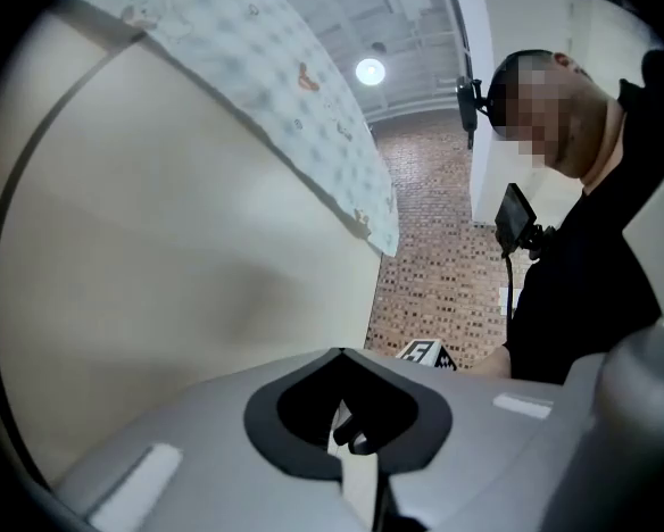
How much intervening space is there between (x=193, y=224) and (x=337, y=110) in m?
0.453

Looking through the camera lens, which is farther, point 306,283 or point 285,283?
point 306,283

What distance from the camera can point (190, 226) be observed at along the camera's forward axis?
17.7cm

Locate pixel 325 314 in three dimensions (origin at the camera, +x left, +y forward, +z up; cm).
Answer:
(1.6, 42.3, -12.2)

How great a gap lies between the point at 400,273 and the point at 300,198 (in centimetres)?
207.4

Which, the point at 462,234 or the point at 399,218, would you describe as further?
the point at 399,218

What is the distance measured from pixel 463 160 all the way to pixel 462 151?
22.6cm

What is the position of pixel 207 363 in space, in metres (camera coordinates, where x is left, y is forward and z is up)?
(0.178, 0.197, -0.138)

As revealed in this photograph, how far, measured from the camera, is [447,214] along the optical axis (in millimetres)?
2011

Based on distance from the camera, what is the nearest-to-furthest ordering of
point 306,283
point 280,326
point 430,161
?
1. point 280,326
2. point 306,283
3. point 430,161

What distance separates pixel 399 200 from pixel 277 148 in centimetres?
256.9

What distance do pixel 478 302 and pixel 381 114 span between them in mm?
4272

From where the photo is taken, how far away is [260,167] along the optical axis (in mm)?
245

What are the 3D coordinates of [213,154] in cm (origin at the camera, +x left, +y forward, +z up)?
(16.2, 18.2, 15.0)

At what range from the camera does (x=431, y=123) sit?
249.3 cm

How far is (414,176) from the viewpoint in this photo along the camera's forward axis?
2401 millimetres

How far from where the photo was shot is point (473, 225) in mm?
1792

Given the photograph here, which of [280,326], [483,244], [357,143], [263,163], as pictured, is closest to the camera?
[263,163]

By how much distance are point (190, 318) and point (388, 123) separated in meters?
4.535

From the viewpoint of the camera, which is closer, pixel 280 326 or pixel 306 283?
pixel 280 326

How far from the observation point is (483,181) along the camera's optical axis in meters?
1.186

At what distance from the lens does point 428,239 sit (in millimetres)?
2072

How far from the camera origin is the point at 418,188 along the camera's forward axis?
2.313 m
